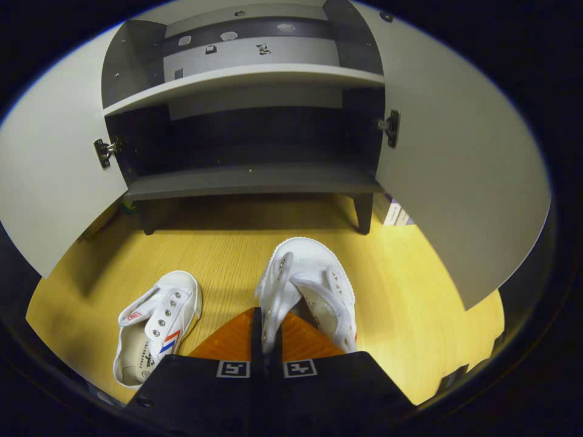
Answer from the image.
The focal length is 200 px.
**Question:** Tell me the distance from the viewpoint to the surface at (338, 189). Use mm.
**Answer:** Roughly 300 millimetres from the viewpoint.

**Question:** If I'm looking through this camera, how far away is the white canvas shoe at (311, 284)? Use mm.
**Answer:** Depth: 133 millimetres.

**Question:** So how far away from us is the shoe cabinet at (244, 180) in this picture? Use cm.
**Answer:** Depth: 30.0 centimetres.

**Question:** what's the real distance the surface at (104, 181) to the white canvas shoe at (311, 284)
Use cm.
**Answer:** It's about 36.3 centimetres.

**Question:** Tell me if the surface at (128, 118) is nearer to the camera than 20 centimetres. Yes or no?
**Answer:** no

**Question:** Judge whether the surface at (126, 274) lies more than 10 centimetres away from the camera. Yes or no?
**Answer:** yes

